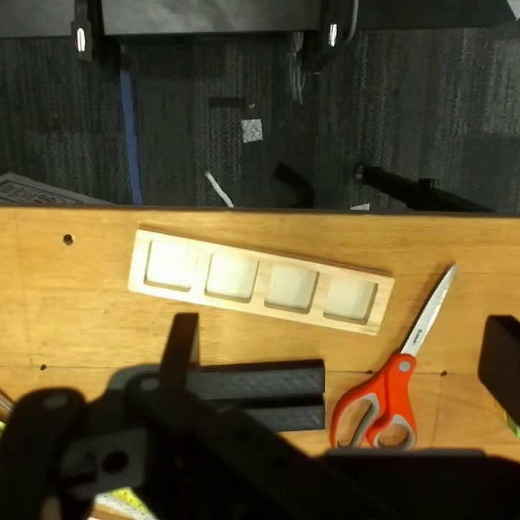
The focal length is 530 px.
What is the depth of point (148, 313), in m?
0.458
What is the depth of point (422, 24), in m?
0.523
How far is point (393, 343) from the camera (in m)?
0.471
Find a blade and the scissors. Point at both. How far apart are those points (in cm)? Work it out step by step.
Blade: at (432, 308), depth ≈ 45.3 cm
Scissors: at (383, 391), depth ≈ 47.4 cm
Gap in the image plane ≈ 8.4 cm
Depth gap = 47.4 - 45.3 = 2.1 cm
Straight-line distance = √(gap in the image plane² + depth gap²) = √(8.4² + 2.1²) = 8.7 cm
